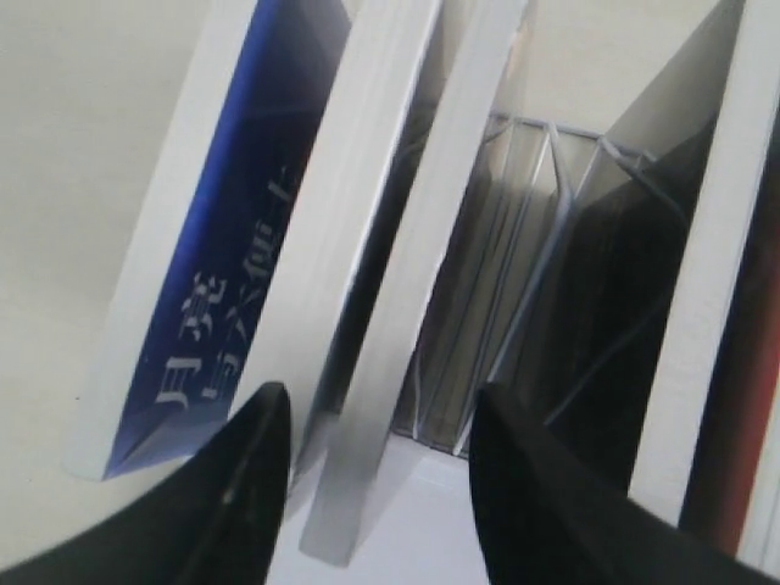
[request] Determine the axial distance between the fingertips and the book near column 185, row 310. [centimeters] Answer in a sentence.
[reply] The gripper's remaining advance to be level with the book near column 185, row 310 is 3.4cm.
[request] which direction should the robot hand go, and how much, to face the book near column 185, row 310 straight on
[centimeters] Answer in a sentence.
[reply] Aligning the claw with the book near column 185, row 310 in the tool frame takes 4.9cm left and 1.0cm up.
